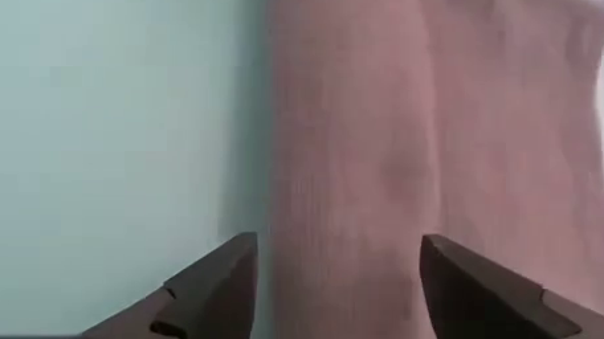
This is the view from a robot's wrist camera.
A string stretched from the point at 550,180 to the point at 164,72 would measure 15.2 cm.
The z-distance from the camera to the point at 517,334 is 6.7 cm.
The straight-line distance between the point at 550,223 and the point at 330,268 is 10.0 cm.
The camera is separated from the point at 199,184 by 13.5 cm.
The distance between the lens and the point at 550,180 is 17.2 cm.
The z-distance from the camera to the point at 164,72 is 14.1 cm.
